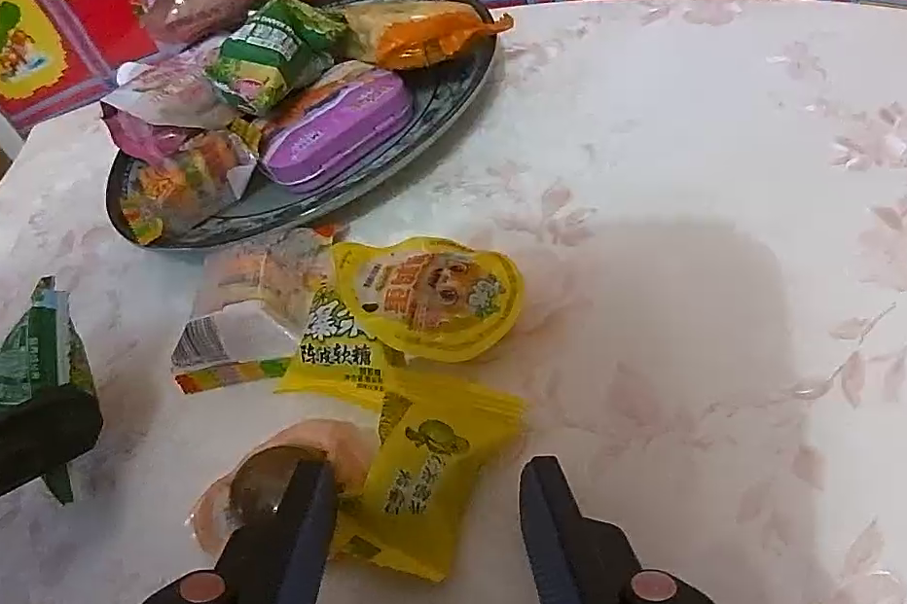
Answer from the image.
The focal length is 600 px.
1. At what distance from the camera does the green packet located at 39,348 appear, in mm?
132 mm
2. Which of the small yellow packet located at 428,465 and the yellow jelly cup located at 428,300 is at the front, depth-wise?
the small yellow packet
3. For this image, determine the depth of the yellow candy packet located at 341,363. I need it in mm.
145 mm
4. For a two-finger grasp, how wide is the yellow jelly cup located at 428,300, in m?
0.047 m
